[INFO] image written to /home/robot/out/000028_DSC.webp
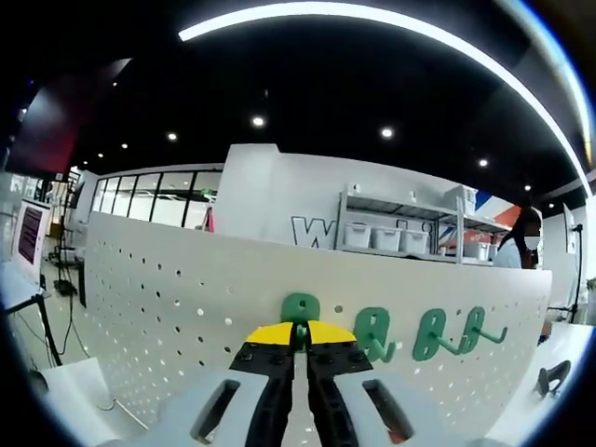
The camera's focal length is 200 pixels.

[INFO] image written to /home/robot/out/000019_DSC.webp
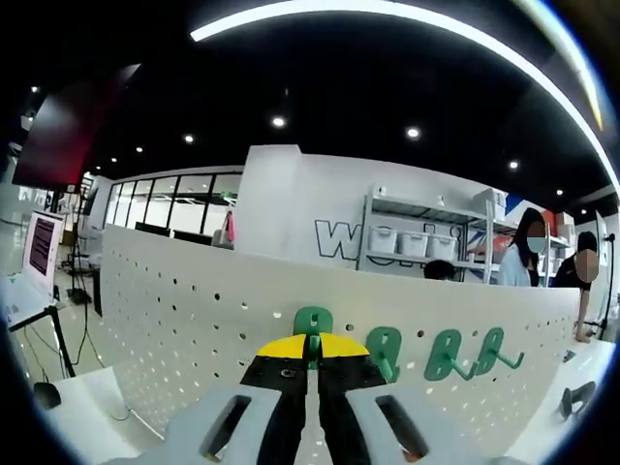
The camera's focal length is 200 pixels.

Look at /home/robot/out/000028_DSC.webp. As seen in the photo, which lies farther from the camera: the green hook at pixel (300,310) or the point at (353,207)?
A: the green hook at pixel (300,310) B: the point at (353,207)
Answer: B
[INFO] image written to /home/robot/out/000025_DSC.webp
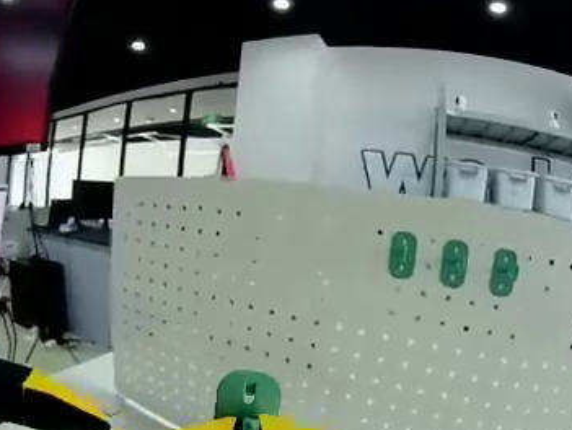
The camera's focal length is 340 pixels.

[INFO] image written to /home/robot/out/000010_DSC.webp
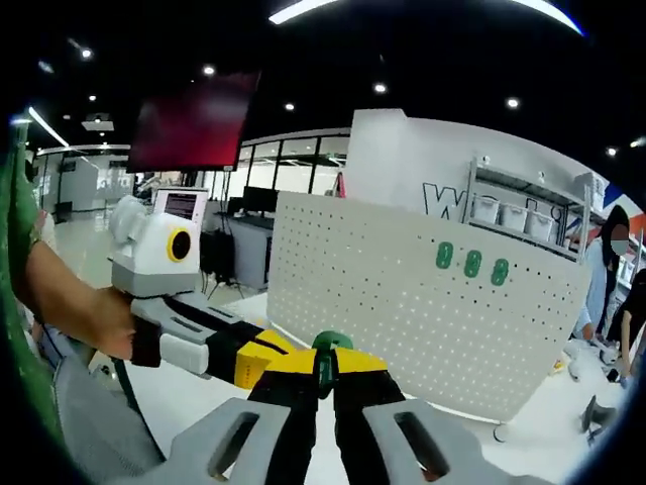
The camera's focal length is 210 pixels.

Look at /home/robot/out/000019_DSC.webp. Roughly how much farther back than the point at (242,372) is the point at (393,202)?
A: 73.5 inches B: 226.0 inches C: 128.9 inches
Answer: A
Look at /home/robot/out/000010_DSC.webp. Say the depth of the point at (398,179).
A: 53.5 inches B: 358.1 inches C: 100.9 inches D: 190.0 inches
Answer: C
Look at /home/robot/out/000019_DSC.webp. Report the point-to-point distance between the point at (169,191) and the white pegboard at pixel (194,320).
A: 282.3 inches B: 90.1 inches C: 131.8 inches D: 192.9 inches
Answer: D
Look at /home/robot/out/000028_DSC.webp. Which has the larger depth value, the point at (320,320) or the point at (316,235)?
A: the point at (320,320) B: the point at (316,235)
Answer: B
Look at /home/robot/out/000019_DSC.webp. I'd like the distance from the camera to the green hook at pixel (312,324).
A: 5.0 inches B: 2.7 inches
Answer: A
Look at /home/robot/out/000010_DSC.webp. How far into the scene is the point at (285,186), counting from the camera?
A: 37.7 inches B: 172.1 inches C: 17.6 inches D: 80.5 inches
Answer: B
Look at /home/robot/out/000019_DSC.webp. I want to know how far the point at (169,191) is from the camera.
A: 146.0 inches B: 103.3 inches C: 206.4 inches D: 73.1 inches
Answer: A
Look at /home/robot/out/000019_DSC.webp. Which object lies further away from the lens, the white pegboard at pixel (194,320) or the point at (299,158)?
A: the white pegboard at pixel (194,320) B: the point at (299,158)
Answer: B
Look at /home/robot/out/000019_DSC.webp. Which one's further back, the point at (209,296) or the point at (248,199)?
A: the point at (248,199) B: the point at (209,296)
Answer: A
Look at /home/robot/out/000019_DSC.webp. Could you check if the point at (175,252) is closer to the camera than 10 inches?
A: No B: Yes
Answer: B
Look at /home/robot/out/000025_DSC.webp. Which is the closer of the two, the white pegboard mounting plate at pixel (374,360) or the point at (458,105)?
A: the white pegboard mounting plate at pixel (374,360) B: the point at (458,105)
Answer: A
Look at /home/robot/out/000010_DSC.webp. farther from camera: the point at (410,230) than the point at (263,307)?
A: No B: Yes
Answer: A
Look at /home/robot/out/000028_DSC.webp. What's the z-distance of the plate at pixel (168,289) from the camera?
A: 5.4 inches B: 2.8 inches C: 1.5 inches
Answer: A
